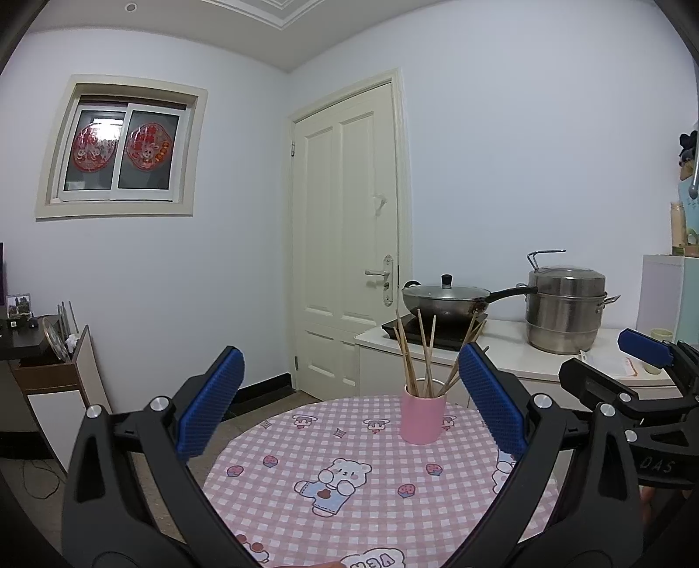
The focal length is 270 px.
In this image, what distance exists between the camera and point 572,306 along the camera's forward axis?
1.796ft

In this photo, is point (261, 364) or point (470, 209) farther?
point (261, 364)

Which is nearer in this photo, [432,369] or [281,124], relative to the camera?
[432,369]

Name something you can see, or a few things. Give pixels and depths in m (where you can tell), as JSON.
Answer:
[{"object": "pink cup", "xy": [422, 418], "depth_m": 0.408}, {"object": "low shelf", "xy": [47, 372]}, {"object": "cream door", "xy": [349, 244], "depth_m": 1.508}, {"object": "pink checked cloth", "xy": [349, 480], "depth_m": 0.328}]

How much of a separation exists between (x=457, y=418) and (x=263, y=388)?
1.646 m

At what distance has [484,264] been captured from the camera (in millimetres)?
1036

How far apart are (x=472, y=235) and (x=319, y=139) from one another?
1.155 m

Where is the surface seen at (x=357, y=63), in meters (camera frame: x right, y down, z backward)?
(0.038, -1.339, -1.382)

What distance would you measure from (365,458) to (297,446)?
4.98 inches

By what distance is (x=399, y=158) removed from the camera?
1.257 metres

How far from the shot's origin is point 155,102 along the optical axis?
1.129 metres

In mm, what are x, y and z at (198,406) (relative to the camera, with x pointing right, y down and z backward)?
(-51, 46, -72)

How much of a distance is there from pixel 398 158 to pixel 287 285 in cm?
114.7

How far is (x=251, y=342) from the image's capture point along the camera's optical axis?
5.643 ft

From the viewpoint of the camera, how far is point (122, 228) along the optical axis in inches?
41.71

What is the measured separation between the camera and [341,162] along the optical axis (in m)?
1.517

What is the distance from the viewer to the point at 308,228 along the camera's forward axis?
5.647 feet

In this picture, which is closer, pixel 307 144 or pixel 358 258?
pixel 358 258
